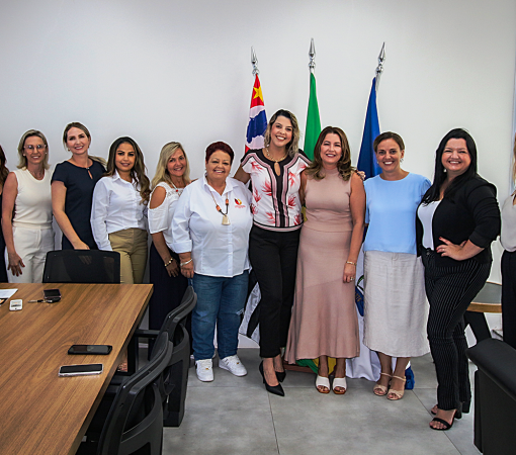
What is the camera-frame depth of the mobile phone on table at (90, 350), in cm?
181.1
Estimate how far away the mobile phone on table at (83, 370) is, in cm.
163.8
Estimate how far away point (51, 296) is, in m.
2.469
